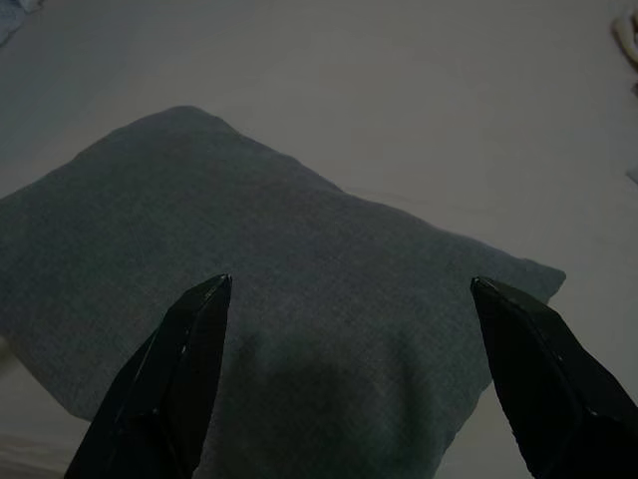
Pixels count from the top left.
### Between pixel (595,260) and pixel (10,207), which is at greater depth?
Looks like pixel (595,260).

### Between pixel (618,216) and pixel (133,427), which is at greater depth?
Looks like pixel (618,216).

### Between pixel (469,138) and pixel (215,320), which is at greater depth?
Looks like pixel (469,138).

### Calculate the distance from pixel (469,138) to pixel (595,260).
It's about 0.180 m.

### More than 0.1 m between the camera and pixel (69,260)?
yes

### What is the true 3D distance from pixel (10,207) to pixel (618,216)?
0.497 m or so.

